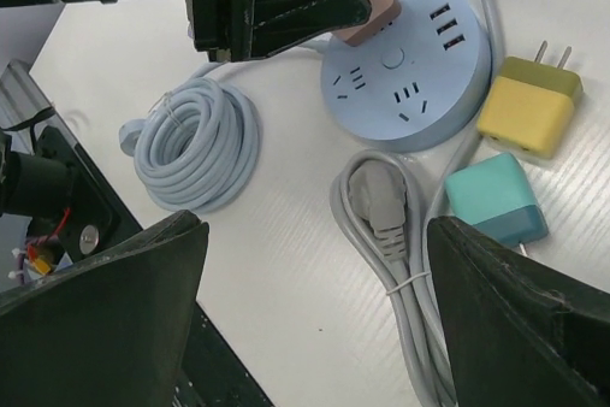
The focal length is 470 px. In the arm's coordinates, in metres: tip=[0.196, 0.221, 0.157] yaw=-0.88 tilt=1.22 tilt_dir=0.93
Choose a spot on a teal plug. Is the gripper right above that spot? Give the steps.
Teal plug: pixel (490, 193)
Spot straight below the gripper: (460, 256)
Error right in the image ≈ 0.025 m
Error up in the image ≈ 0.031 m
Image right, in the arm's axes = (cos(yaw), sin(yaw)) = (cos(-0.88), sin(-0.88)) = (0.637, -0.771)
Image up, in the arm's axes = (-sin(yaw), cos(yaw)) = (0.771, 0.637)
Move = error right × image right + error up × image up = 0.025 × (0.637, -0.771) + 0.031 × (0.771, 0.637) = (0.040, 0.000) m
Target = tip + move = (0.196, 0.221) + (0.040, 0.000) = (0.236, 0.221) m
Distance to move = √(0.040² + 0.000²) = 0.040 m
Lined up (within 0.02 m)? 0.040 ≥ 0.02, so no
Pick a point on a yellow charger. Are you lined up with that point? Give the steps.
Yellow charger: pixel (533, 99)
Spot straight below the gripper: (460, 256)
Error right in the image ≈ 0.052 m
Error up in the image ≈ 0.078 m
Image right, in the arm's axes = (cos(yaw), sin(yaw)) = (cos(-0.88), sin(-0.88)) = (0.637, -0.771)
Image up, in the arm's axes = (-sin(yaw), cos(yaw)) = (0.771, 0.637)
Move = error right × image right + error up × image up = 0.052 × (0.637, -0.771) + 0.078 × (0.771, 0.637) = (0.093, 0.010) m
Target = tip + move = (0.196, 0.221) + (0.093, 0.010) = (0.289, 0.231) m
Distance to move = √(0.093² + 0.010²) = 0.094 m
Lined up (within 0.02 m)? 0.094 ≥ 0.02, so no
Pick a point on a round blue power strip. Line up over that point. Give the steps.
Round blue power strip: pixel (404, 90)
Spot straight below the gripper: (460, 256)
Error right in the image ≈ -0.019 m
Error up in the image ≈ 0.098 m
Image right, in the arm's axes = (cos(yaw), sin(yaw)) = (cos(-0.88), sin(-0.88)) = (0.637, -0.771)
Image up, in the arm's axes = (-sin(yaw), cos(yaw)) = (0.771, 0.637)
Move = error right × image right + error up × image up = -0.019 × (0.637, -0.771) + 0.098 × (0.771, 0.637) = (0.063, 0.077) m
Target = tip + move = (0.196, 0.221) + (0.063, 0.077) = (0.259, 0.298) m
Distance to move = √(0.063² + 0.077²) = 0.099 m
Already lined up (within 0.02 m)? 0.099 ≥ 0.02, so no
